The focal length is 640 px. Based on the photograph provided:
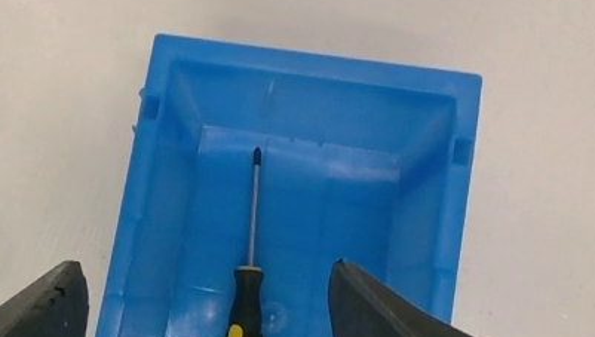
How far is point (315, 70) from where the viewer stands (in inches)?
11.93

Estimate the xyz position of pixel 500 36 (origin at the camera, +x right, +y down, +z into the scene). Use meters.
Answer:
(0.125, -0.082, 0.423)

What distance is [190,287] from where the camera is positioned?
38.2cm

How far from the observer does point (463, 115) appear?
0.297 meters

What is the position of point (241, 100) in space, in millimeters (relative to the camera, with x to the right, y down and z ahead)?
(-31, -36, 345)

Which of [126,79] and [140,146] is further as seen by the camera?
[126,79]

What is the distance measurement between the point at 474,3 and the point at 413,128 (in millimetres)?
128

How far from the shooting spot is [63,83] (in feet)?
1.336

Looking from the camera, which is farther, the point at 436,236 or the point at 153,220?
the point at 153,220

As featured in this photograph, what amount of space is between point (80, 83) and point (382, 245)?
21.7 cm

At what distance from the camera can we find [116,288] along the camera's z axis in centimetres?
27.3

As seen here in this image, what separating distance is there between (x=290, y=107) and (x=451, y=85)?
0.086 metres

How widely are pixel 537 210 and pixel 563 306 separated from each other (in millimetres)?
58

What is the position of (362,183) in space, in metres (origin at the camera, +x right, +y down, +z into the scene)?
(0.038, 0.009, 0.399)

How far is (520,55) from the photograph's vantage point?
0.420 metres

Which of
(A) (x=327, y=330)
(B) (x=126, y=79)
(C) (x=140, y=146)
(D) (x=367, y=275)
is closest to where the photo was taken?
(D) (x=367, y=275)

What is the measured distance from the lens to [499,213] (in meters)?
0.400

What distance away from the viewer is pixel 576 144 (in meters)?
0.410

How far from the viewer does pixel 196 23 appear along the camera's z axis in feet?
1.372

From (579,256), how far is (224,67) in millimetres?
240

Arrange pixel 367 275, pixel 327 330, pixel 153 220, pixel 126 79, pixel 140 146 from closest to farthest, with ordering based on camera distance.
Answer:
pixel 367 275 < pixel 140 146 < pixel 153 220 < pixel 327 330 < pixel 126 79

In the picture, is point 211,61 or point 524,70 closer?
point 211,61

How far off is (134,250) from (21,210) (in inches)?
5.93
